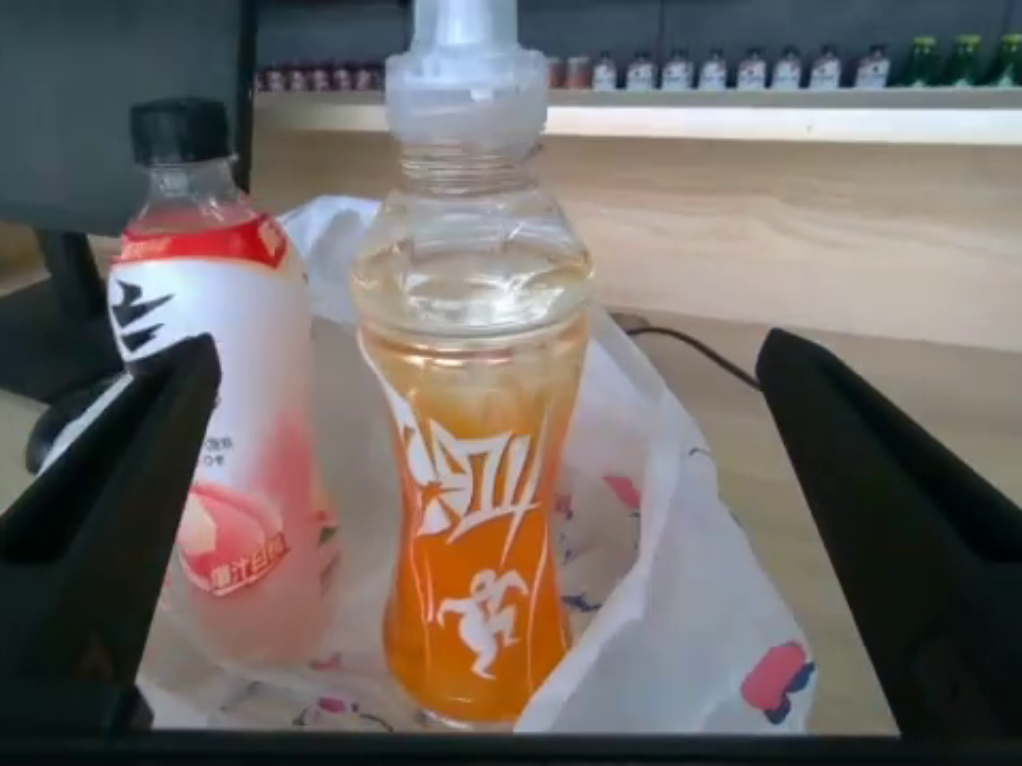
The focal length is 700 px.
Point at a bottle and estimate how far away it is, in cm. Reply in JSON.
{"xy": [205, 273], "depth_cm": 20.4}
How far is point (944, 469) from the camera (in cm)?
8.8
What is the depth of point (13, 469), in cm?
42.9
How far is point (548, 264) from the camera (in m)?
0.160
